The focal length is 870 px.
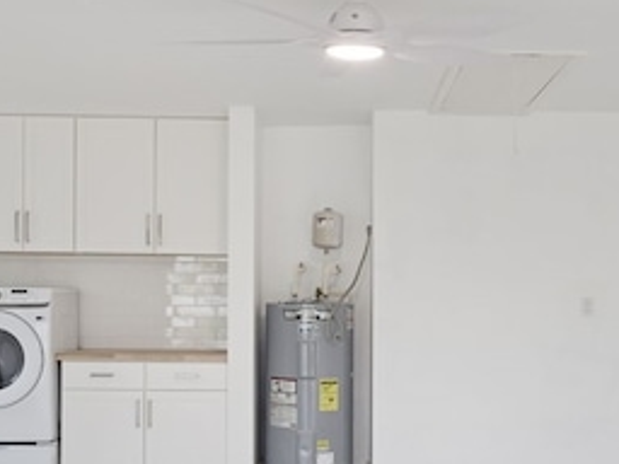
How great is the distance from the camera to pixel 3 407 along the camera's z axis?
5.09 meters

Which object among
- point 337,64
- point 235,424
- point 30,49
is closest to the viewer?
point 337,64

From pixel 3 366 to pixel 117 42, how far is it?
2244 mm

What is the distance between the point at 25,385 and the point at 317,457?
1765 mm

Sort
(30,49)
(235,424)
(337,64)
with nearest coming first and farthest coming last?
(337,64), (30,49), (235,424)

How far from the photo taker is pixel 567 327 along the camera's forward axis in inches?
205

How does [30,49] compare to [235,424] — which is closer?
[30,49]

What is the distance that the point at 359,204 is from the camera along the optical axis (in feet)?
19.1

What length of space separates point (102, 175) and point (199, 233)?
0.71 meters

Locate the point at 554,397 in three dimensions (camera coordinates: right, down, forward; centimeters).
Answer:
(150, 101, 517)

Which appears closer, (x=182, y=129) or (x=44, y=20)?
(x=44, y=20)

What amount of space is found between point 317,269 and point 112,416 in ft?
5.30

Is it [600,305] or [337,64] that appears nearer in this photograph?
[337,64]

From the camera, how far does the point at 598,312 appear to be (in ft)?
17.1

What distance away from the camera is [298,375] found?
5.17 metres

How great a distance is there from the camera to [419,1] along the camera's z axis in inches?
129

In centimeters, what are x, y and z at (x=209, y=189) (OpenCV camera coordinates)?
(-63, -26, 557)

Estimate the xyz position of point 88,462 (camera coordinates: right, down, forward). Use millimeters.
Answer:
(-1323, 1389, 5180)

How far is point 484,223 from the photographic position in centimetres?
530

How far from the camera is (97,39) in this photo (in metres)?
3.91

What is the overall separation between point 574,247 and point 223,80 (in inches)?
91.7

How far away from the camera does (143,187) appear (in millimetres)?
5589

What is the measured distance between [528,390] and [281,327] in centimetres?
155
